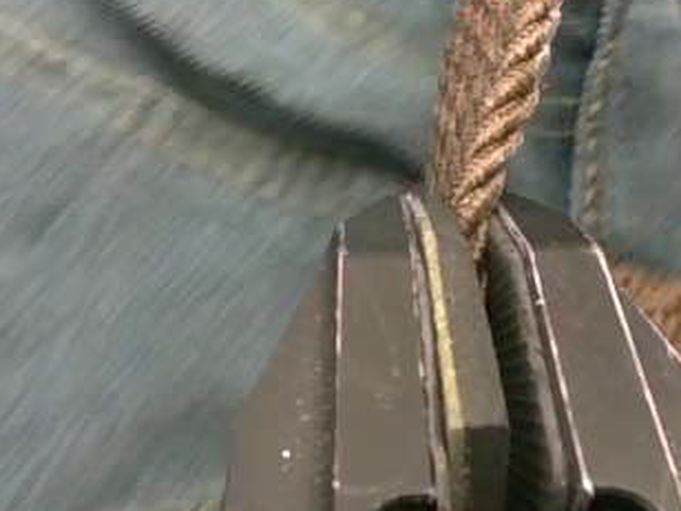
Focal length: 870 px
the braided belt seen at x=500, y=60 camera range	3.5 inches
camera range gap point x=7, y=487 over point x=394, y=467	2.1 inches
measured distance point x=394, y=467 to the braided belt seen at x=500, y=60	1.9 inches
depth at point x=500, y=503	2.5 inches
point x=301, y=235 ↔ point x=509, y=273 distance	2.3 inches
